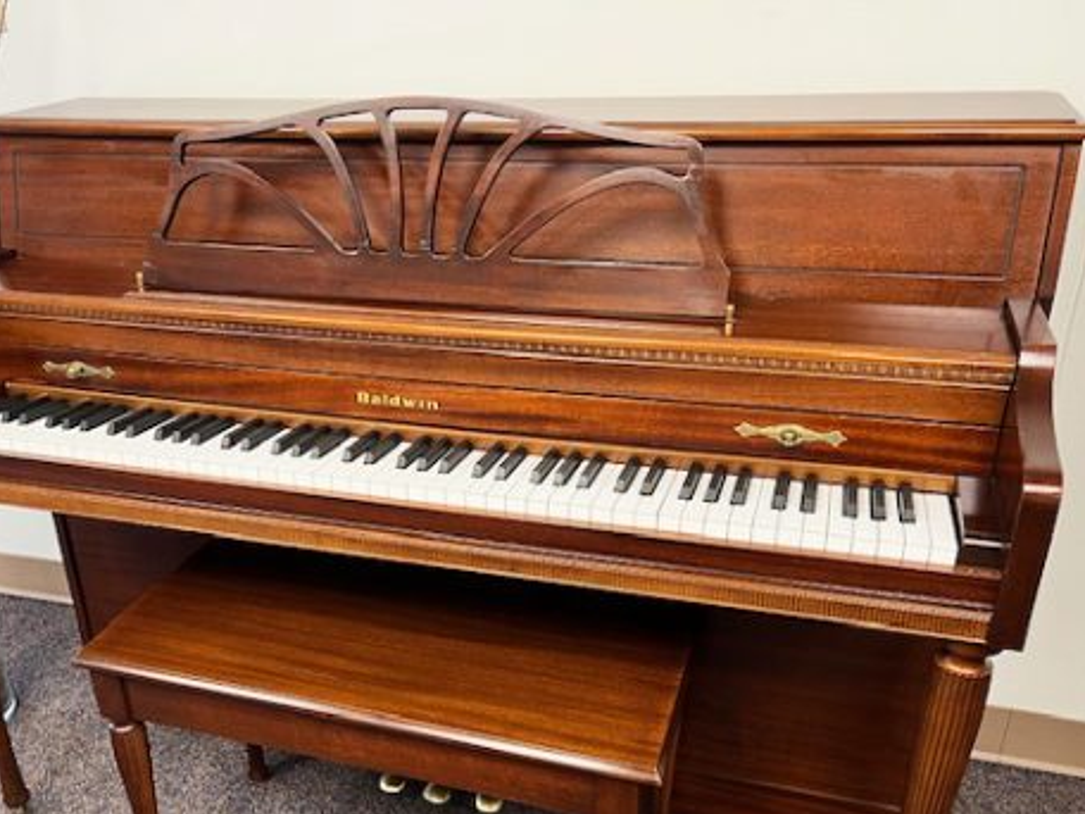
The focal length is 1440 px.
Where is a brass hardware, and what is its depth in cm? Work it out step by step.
Position in the image: (791, 434)
Endpoints: (736, 429), (848, 439)
Size in the image = sqrt((848 - 736)**2 + (439 - 429)**2) = 112 px
Actual size ~ 12.9 cm
Distance = focal length * actual size / size in the image = 1440 * 12.9 / 112 = 165.9 cm
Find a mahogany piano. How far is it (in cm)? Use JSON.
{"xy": [543, 398], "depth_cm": 174.8}
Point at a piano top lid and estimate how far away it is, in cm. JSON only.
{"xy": [629, 113], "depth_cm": 189.8}
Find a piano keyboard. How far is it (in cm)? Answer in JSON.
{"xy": [474, 474], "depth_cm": 171.6}
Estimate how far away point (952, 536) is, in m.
1.534
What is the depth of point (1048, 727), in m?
2.260
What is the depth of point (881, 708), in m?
1.986
